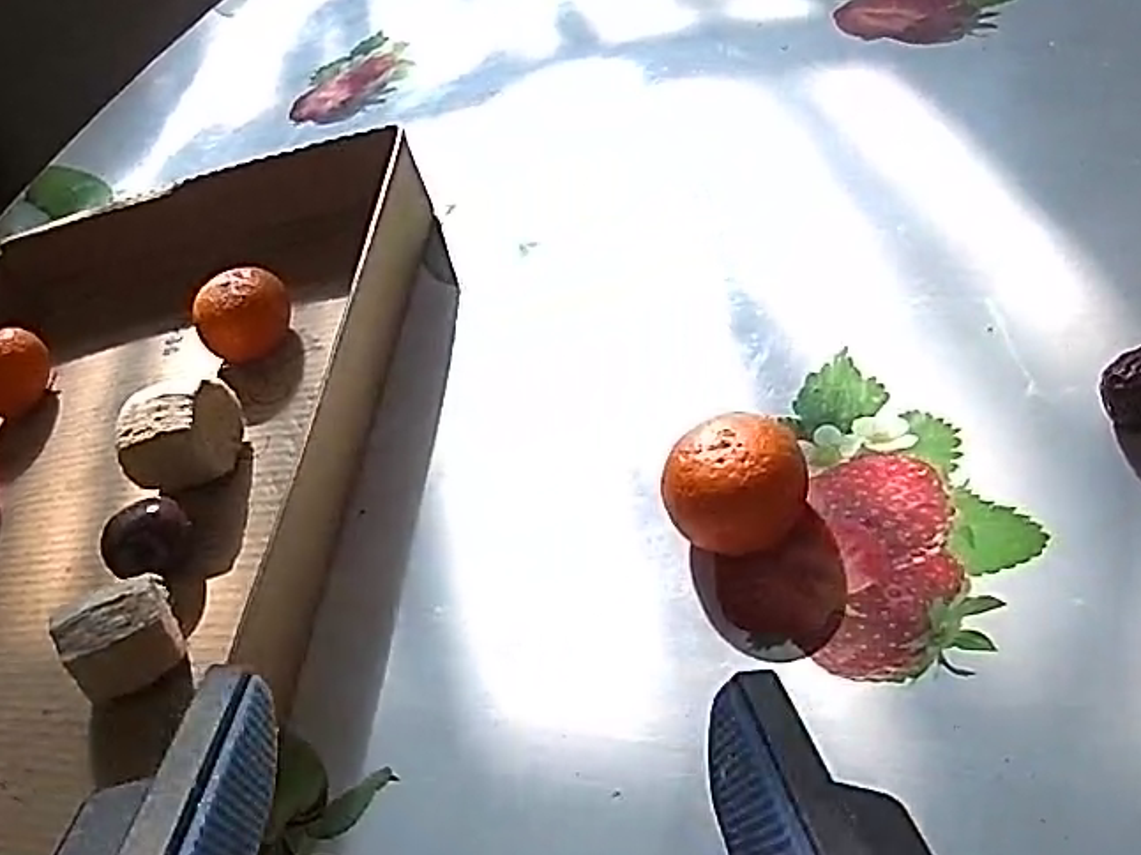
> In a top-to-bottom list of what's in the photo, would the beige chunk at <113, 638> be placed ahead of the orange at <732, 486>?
no
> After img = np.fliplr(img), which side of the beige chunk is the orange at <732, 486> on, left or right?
left
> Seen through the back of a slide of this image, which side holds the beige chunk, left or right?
right
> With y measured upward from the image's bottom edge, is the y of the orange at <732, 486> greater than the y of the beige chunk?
yes
